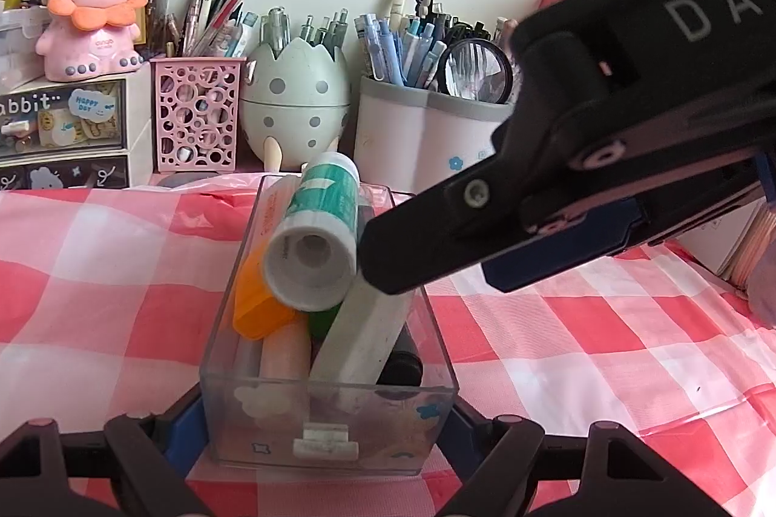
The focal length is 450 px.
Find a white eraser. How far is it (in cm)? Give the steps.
Position in the image: (363, 335)
Opposite edges: (334, 322), (391, 350)
Size in pixels = √((391 − 334)² + (350 − 322)²) = 64 px
Actual size ≈ 1.8 cm
Distance = focal length × actual size ÷ size in pixels = 450 × 1.8 ÷ 64 = 12.7 cm
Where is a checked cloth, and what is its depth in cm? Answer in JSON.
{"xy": [18, 304], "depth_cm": 18.0}
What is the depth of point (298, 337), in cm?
14.4
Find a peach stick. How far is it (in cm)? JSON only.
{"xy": [287, 353], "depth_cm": 13.8}
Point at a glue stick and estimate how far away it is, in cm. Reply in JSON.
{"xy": [318, 238], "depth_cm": 13.7}
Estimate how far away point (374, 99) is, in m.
0.32
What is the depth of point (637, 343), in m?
0.21
